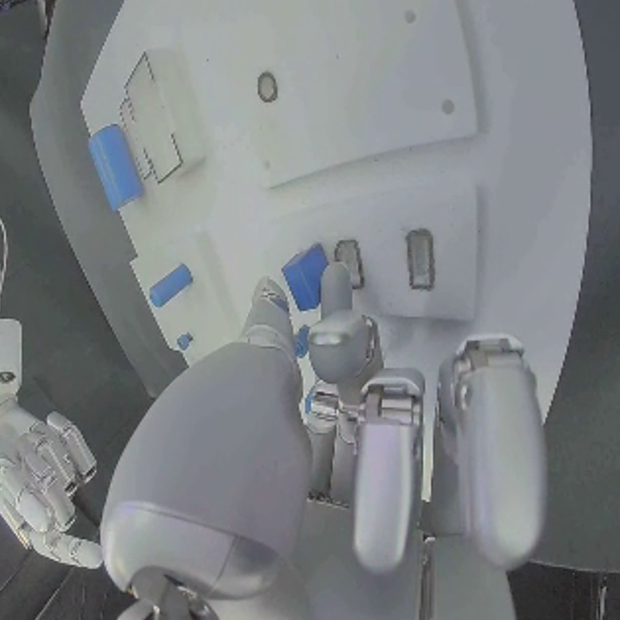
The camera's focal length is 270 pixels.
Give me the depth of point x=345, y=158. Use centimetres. Approx. 11.7 cm.
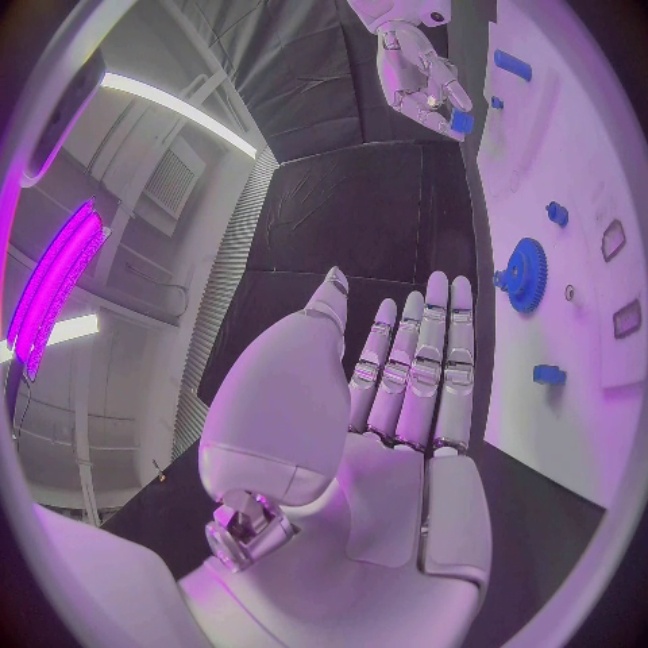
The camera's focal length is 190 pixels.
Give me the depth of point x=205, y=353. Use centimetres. Approx. 129.5 cm.
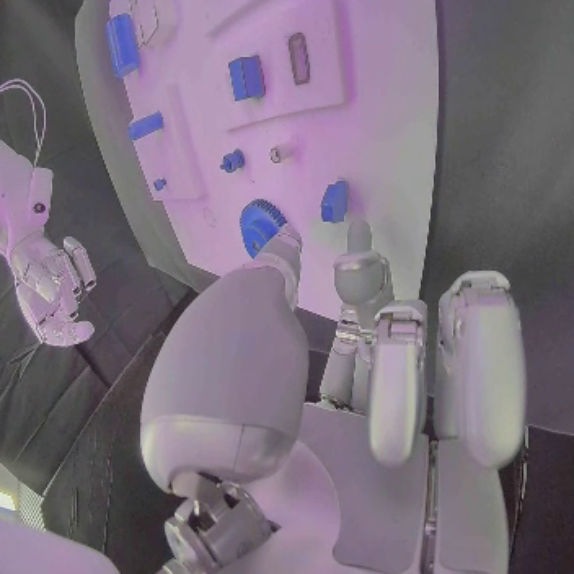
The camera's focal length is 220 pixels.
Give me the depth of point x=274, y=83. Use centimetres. Approx. 12.3 cm.
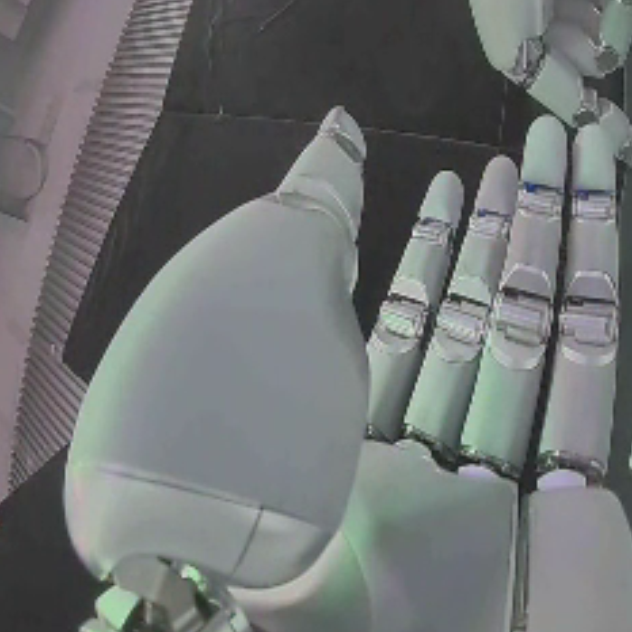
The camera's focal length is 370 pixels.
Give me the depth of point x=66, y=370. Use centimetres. Approx. 134.8 cm.
